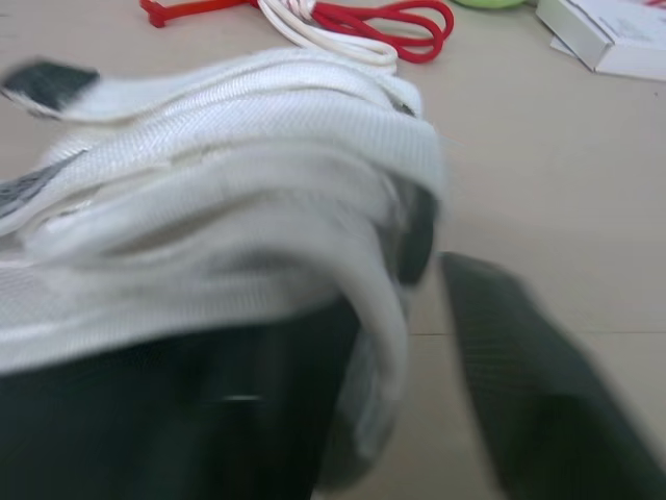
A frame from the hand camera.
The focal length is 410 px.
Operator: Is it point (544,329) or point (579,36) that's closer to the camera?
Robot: point (544,329)
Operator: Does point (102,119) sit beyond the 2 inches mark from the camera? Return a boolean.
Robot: True
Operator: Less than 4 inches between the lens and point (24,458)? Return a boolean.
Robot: True
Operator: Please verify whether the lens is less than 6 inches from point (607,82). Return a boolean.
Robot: False
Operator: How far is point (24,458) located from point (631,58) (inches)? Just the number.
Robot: 14.7
